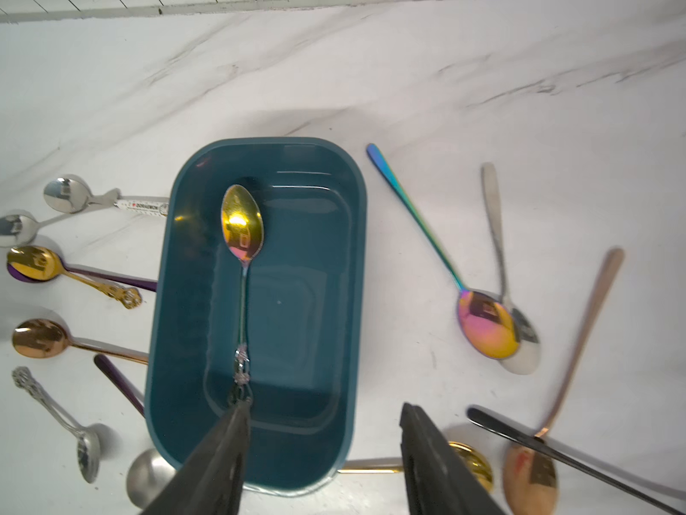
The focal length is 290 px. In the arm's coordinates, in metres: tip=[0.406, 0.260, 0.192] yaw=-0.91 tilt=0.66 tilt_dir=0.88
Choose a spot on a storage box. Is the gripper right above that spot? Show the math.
Storage box: pixel (311, 277)
Spot straight below the gripper: (351, 365)
Offset right in the image ≈ -0.042 m
Offset up in the image ≈ 0.066 m
Image right, in the arm's axes = (cos(yaw), sin(yaw)) = (cos(-0.91), sin(-0.91)) = (0.614, -0.790)
Image up, in the arm's axes = (-sin(yaw), cos(yaw)) = (0.790, 0.614)
Move = offset right × image right + offset up × image up = -0.042 × (0.614, -0.790) + 0.066 × (0.790, 0.614) = (0.026, 0.074) m
New position = tip + move = (0.406, 0.260) + (0.026, 0.074) = (0.432, 0.334) m
Length of the move = √(0.026² + 0.074²) = 0.078 m
Lined up (within 0.02 m)? 0.078 ≥ 0.02, so no
